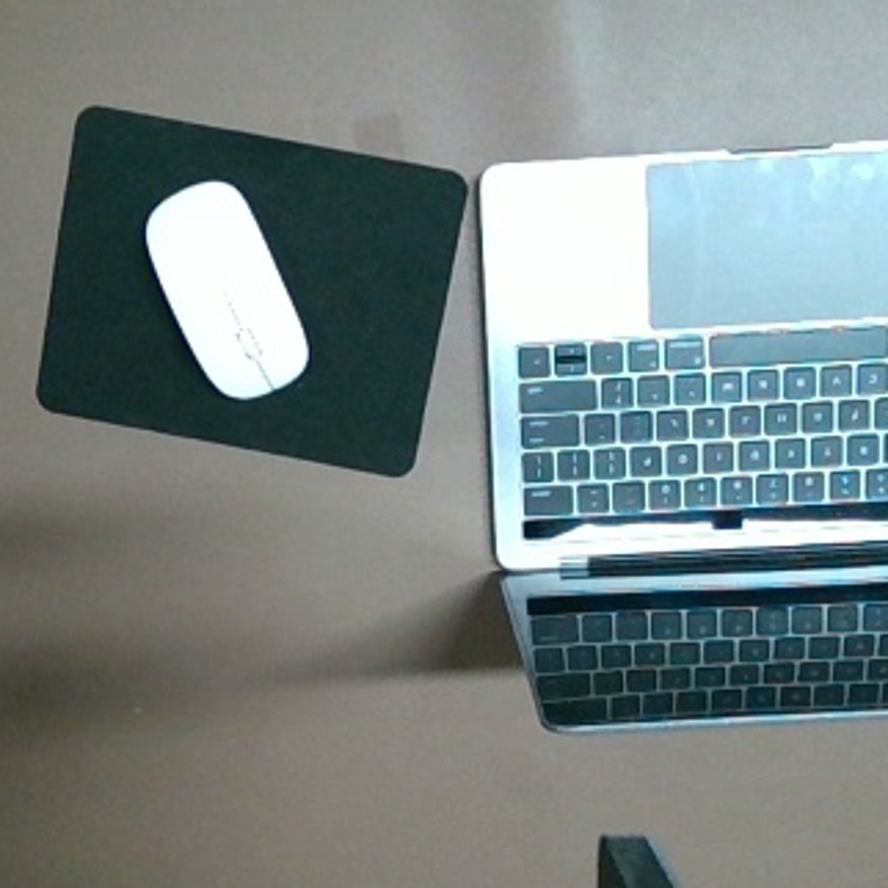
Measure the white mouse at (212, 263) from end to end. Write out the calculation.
Real span ~ 11.1 cm
Edges: (181, 190), (269, 392)
Apparent span = sqrt((269 - 181)**2 + (392 - 190)**2) = 220 px
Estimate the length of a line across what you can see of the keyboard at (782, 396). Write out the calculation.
Real span ~ 9.5 cm
Edges: (781, 328), (786, 510)
Apparent span = sqrt((786 - 781)**2 + (510 - 328)**2) = 182 px
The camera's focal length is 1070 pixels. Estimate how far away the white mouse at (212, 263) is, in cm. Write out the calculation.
Depth = focal length * real span / apparent span = 1070 * 11.1 / 220 = 54.0 cm
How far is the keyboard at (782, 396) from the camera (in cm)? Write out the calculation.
Depth = focal length * real span / apparent span = 1070 * 9.5 / 182 = 55.9 cm
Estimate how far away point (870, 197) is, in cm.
53.9
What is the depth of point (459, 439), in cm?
56.9
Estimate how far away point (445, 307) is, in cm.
56.0
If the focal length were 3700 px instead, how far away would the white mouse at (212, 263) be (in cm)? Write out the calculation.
Depth = focal length * real span / apparent span = 3700 * 11.1 / 220 = 186.7 cm
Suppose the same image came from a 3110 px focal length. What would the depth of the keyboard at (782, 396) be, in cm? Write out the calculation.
Depth = focal length * real span / apparent span = 3110 * 9.5 / 182 = 162.3 cm
